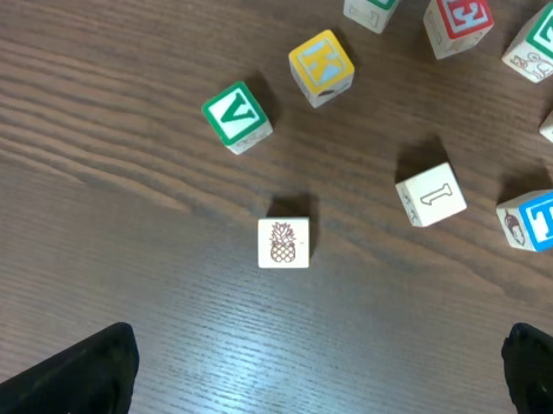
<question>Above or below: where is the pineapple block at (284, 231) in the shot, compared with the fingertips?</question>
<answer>The pineapple block at (284, 231) appears above the fingertips in the shot.</answer>
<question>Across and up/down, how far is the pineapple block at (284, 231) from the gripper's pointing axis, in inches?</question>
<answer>The sideways and vertical offset from the gripper's axis to the pineapple block at (284, 231) is 0.7 in to the left and 1.5 in down.</answer>
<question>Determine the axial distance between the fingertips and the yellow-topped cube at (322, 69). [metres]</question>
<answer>0.173 m from the fingertips.</answer>
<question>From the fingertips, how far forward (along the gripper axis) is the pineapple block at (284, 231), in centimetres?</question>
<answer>Approx. 12.9 cm.</answer>
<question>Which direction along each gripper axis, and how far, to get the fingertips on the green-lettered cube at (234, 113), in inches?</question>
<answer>Move 1.9 in to the left, 1.0 in up and 6.3 in forward.</answer>
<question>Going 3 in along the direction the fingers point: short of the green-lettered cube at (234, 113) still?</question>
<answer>yes</answer>
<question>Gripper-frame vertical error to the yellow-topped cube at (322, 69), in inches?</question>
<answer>For the arm to point straight at the yellow-topped cube at (322, 69), its up/down shift in the tool frame is 1.9 in up.</answer>
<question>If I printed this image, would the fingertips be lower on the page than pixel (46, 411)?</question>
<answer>No.</answer>
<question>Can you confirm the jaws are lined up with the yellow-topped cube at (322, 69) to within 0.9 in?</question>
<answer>no</answer>
